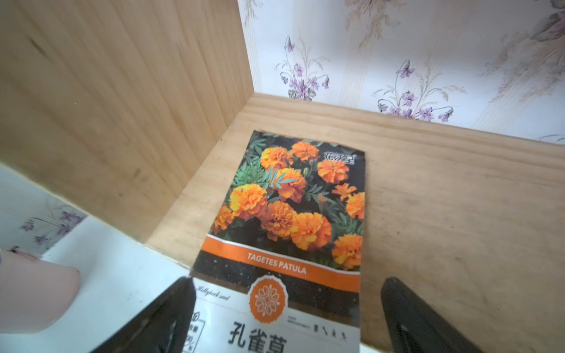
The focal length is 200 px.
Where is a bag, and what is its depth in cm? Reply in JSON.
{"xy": [275, 272], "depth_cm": 13.2}
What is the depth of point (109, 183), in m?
0.116
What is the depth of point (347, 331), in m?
0.112
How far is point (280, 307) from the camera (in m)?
0.121
